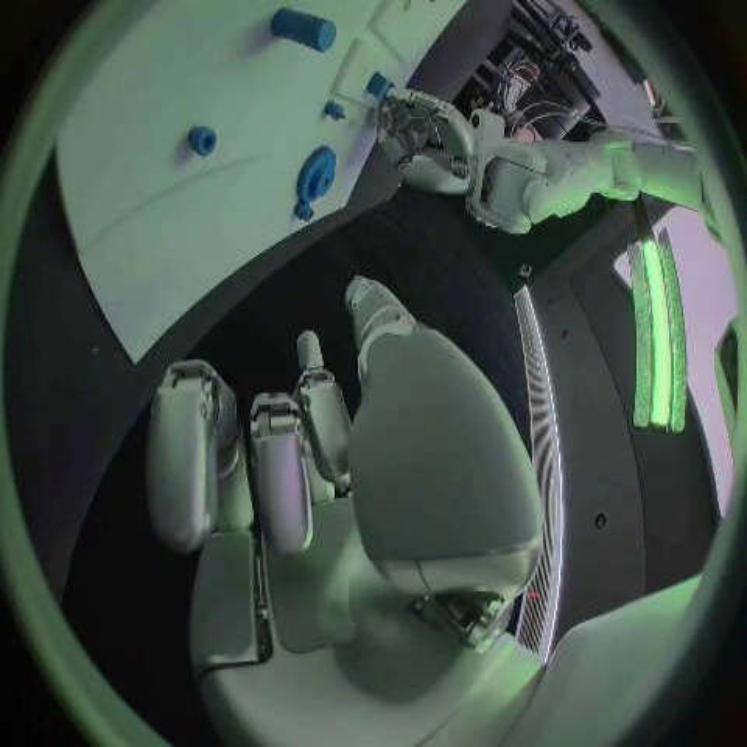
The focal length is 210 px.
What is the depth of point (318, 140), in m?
0.171
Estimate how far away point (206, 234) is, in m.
0.131
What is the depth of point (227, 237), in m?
0.159
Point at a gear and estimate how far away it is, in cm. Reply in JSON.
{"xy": [318, 173], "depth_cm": 20.0}
